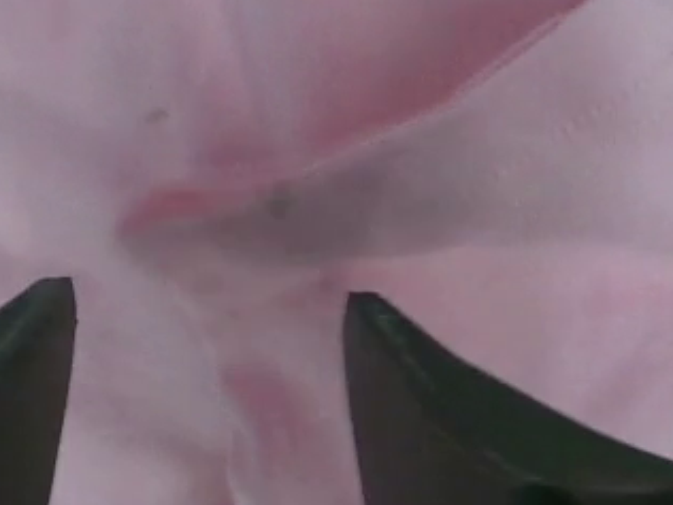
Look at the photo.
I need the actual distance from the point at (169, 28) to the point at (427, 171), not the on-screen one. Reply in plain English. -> Close to 2.7 inches.
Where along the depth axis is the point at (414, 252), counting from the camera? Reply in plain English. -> 7.4 inches.
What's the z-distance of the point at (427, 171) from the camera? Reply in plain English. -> Close to 7.3 inches.
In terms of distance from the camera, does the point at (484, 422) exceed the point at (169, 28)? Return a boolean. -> false
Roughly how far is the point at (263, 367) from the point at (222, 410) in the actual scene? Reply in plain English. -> Around 0.6 inches, point to point.
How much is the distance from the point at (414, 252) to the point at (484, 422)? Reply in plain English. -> 3.9 inches
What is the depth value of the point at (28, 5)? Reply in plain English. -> Close to 7.6 inches.
